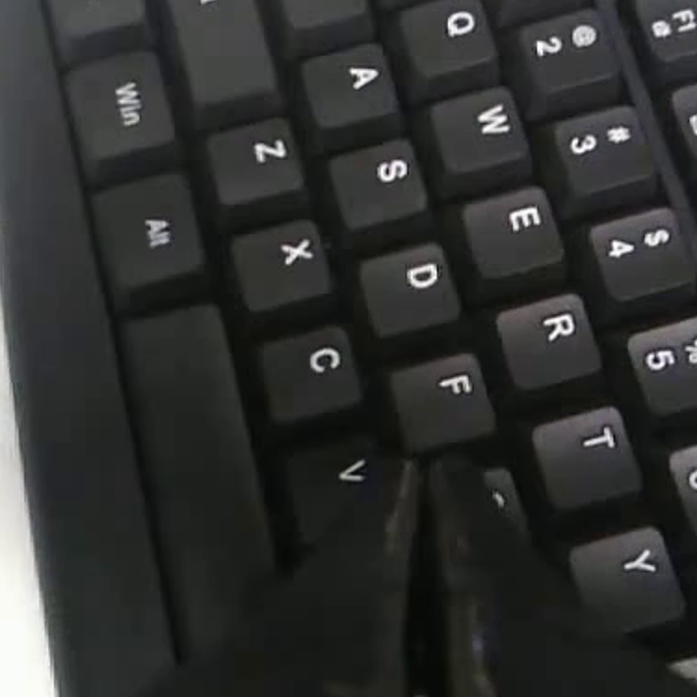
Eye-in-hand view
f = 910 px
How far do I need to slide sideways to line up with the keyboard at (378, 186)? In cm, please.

Left: 0.7 cm

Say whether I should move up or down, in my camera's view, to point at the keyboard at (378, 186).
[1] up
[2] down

[1] up

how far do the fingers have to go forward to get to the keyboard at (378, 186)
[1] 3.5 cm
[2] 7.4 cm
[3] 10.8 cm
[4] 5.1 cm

[4] 5.1 cm

